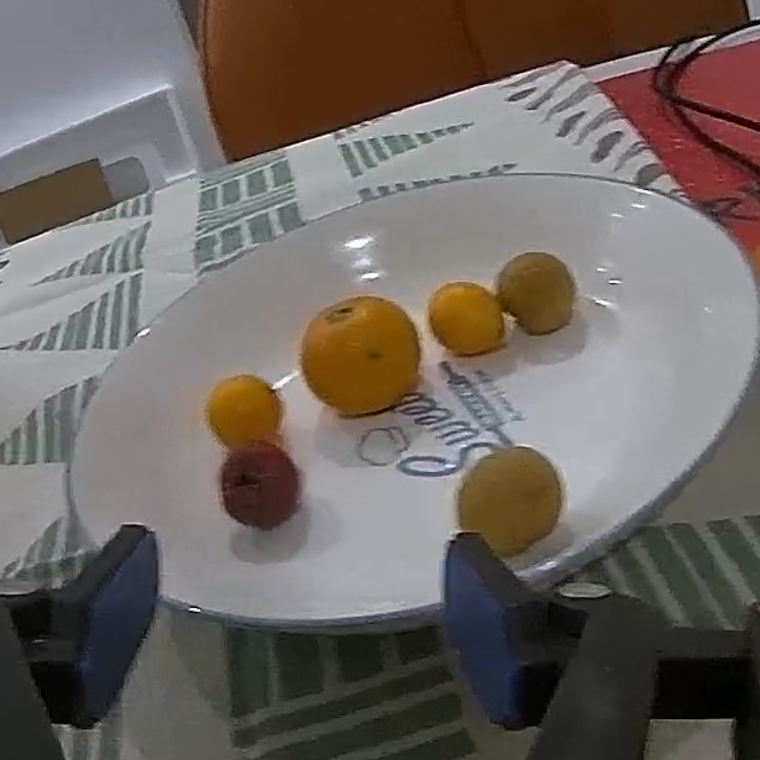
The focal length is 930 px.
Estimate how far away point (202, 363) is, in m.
0.321
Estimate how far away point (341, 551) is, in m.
0.246
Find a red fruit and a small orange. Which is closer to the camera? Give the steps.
Red fruit: at (258, 480), depth ≈ 25.4 cm
Small orange: at (362, 345), depth ≈ 28.0 cm
Compare the depths: 25.4 < 28.0
Answer: red fruit
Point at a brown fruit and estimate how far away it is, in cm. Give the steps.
Pixel: (540, 295)
Edge pixels: (511, 258), (565, 323)
Size in pixels = √((565 − 511)² + (323 − 258)²) = 85 px
Physical size ≈ 2.7 cm
Depth = focal length × physical size / size in pixels = 930 × 2.7 / 85 = 29.5 cm
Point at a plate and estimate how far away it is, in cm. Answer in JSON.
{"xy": [637, 389], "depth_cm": 25.1}
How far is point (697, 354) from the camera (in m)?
0.231
